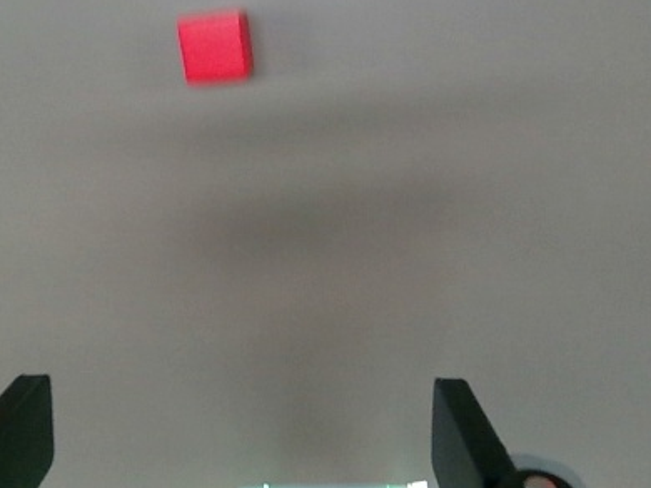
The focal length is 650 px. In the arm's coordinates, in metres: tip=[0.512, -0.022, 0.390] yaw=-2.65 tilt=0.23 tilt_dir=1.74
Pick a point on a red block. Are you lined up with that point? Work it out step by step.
Red block: at (216, 39)
Going straight down, the gripper lands at: (306, 78)
Gap right in the image: about -0.067 m
Gap up in the image: about 0.040 m
Image right, in the arm's axes = (cos(yaw), sin(yaw)) = (cos(-2.65), sin(-2.65)) = (-0.882, -0.472)
Image up, in the arm's axes = (-sin(yaw), cos(yaw)) = (0.472, -0.882)
Move = gap right * image right + gap up * image up = -0.067 * (-0.882, -0.472) + 0.040 * (0.472, -0.882) = (0.078, -0.004) m
Goal = tip + move = (0.512, -0.022) + (0.078, -0.004) = (0.590, -0.026) m
Distance to move = sqrt(0.078^2 + (-0.004)^2) = 0.078 m
Lined up (within 0.02 m)? 0.078 >= 0.02, so no
